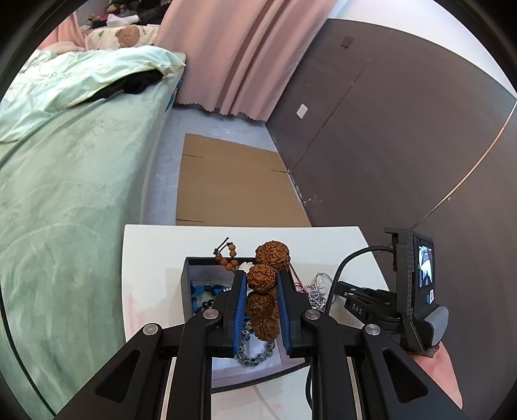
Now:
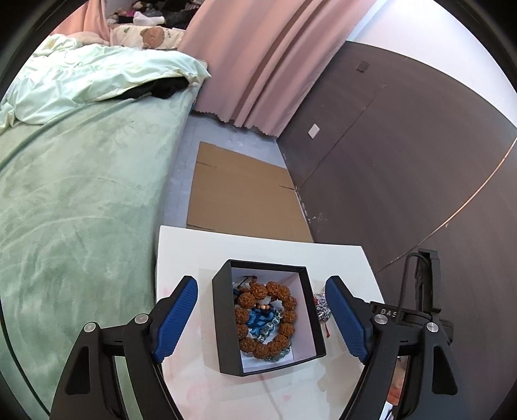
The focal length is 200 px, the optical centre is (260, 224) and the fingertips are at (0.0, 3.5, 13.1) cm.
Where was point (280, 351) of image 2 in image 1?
[264, 356]
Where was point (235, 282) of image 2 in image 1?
[201, 280]
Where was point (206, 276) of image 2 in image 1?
[174, 277]
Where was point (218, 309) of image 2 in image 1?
[186, 313]
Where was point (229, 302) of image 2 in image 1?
[190, 307]
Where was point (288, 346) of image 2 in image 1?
[270, 349]
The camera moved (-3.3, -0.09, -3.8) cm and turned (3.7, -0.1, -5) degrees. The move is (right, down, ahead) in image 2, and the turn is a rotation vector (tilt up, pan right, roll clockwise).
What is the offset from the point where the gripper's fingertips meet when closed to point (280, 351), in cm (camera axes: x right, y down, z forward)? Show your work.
Same point in image 1: (264, 356)
Lens distortion: too large to triangulate
Depth ≈ 19.3 cm
Right of the camera ≈ 2.4 cm
Down from the camera ≈ 14.5 cm
From the fingertips = (right, down, depth) - fingertips = (2.4, 14.5, 19.3) - (0.0, 3.5, 13.1) = (2.4, 11.0, 6.2) cm
Between the fingers? no
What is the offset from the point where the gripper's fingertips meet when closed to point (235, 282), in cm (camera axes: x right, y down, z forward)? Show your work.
Same point in image 1: (201, 280)
Lens distortion: too large to triangulate
Depth ≈ 24.0 cm
Right of the camera ≈ -3.0 cm
Down from the camera ≈ 7.2 cm
From the fingertips = (right, down, depth) - fingertips = (-3.0, 7.2, 24.0) - (0.0, 3.5, 13.1) = (-3.0, 3.7, 10.9) cm
Between the fingers? no
